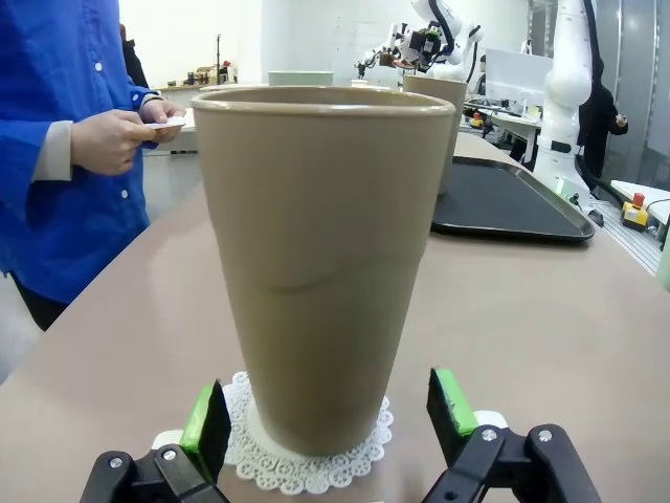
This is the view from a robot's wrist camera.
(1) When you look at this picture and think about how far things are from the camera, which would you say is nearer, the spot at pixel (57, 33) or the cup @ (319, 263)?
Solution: cup @ (319, 263)
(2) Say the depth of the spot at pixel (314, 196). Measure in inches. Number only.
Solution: 3.9
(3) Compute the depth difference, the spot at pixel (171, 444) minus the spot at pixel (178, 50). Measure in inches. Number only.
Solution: -153.0
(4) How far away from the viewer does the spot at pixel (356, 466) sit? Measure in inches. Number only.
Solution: 6.1
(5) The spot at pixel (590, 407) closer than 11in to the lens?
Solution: yes
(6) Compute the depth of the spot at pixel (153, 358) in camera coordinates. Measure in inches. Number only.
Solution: 8.5
